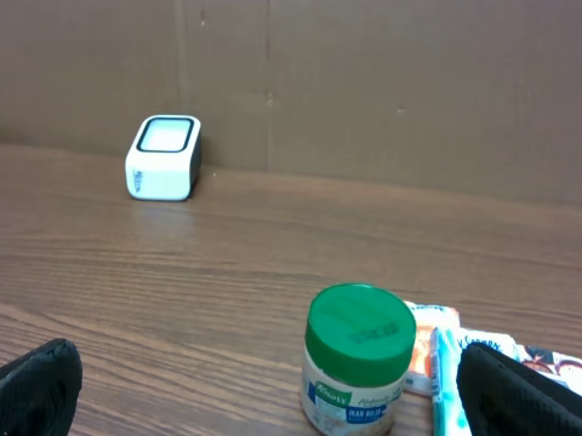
From the camera's viewpoint, the farther of the brown cardboard wall at (374, 84) and point (537, 362) is the brown cardboard wall at (374, 84).
Point (155, 356) lies at roughly 30.9 cm from the camera.
From the viewpoint of this photo, point (10, 75) is 68.6 cm away.
The z-distance from the camera to point (560, 53) is 48.7 cm.
The jar at (359, 356) and point (81, 21) differ in depth, and the closer of them is the jar at (359, 356).
By my estimate, point (564, 90) is 50.4 cm from the camera.
The camera sees point (280, 221) at a depth of 50.5 cm.
